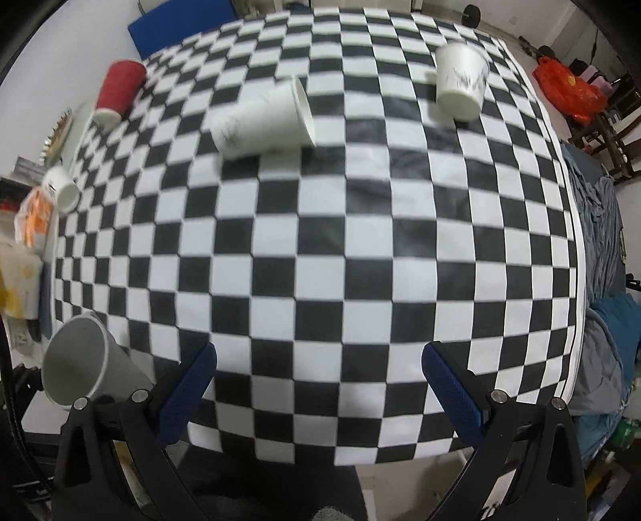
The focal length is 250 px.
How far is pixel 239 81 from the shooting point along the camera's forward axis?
0.818 ft

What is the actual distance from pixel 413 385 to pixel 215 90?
433 millimetres

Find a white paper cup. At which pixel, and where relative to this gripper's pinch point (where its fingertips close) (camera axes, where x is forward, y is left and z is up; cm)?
(264, 118), offset (5.0, 4.8, 16.8)

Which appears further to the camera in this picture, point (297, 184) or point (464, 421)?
point (297, 184)

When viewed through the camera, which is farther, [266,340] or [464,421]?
[266,340]

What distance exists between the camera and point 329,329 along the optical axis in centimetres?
22.3

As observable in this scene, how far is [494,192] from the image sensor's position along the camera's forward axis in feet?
0.71

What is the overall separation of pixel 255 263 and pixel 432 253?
0.17 m

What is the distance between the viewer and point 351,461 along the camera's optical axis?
211 mm

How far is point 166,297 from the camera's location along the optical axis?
9.36 inches

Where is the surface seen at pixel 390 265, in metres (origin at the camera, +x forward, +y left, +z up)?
(0.221, -0.066, 0.006)

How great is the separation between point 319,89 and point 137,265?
1.009ft

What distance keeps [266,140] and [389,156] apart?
123 millimetres

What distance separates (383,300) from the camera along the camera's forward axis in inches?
8.66

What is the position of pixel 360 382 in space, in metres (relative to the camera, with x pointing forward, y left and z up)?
(0.217, -0.040, -0.105)

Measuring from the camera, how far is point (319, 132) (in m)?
0.23

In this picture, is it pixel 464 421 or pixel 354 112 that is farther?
pixel 354 112

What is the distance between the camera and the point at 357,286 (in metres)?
0.22
